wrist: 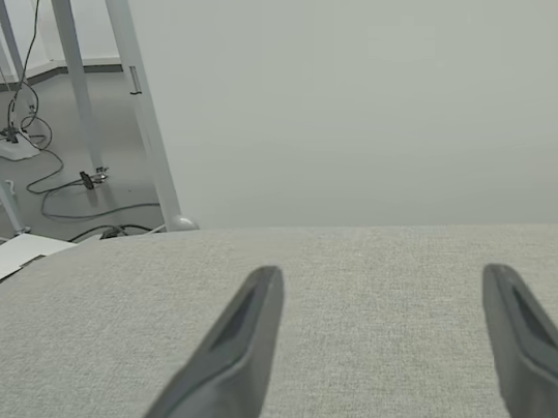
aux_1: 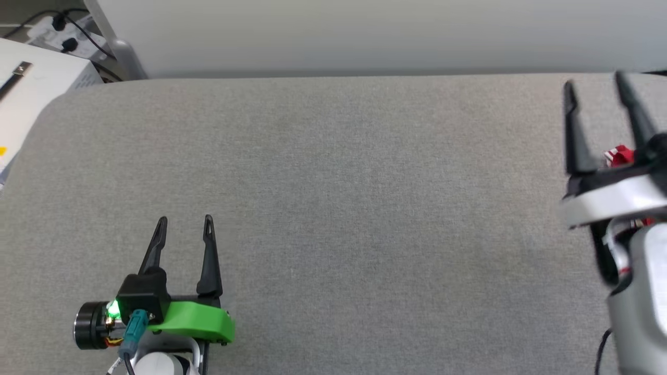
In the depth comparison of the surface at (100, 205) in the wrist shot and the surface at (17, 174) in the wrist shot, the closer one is the surface at (100, 205) in the wrist shot.
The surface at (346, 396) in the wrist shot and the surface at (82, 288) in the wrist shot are twenty-five centimetres apart.
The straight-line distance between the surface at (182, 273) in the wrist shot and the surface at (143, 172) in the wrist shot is one hundred thirty-six centimetres.
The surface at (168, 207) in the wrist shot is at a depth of seventy-eight centimetres.
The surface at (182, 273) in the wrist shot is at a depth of forty-one centimetres.
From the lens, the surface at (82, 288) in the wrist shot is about forty-two centimetres away.
